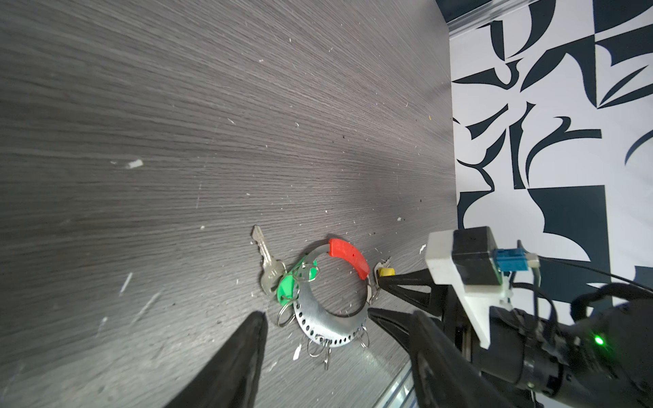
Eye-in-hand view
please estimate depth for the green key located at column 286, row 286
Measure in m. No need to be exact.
0.19 m
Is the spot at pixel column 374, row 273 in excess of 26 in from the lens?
No
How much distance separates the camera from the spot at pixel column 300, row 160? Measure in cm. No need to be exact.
21 cm
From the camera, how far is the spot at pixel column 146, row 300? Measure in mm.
123 mm
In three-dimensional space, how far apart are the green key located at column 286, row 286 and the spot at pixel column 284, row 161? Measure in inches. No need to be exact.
4 in
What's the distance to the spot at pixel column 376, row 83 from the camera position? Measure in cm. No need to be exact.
32 cm
